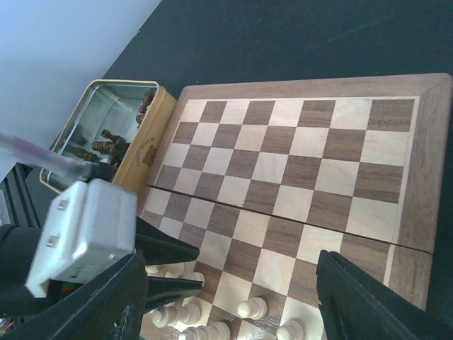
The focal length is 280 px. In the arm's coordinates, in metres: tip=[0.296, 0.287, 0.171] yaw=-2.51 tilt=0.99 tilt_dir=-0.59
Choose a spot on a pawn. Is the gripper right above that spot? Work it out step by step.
Pawn: pixel (253, 308)
Going straight down, the gripper lands at: (316, 288)
Gap right in the image ≈ -0.044 m
Gap up in the image ≈ -0.013 m
Image right, in the arm's axes = (cos(yaw), sin(yaw)) = (cos(-2.51), sin(-2.51)) = (-0.807, -0.590)
Image up, in the arm's axes = (-sin(yaw), cos(yaw)) = (0.590, -0.807)
Move = gap right × image right + gap up × image up = -0.044 × (-0.807, -0.590) + (-0.013) × (0.590, -0.807) = (0.028, 0.036) m
Target = tip + move = (0.296, 0.287) + (0.028, 0.036) = (0.324, 0.323) m
Distance to move = √(0.028² + 0.036²) = 0.046 m
Lined up (within 0.02 m)? 0.046 ≥ 0.02, so no
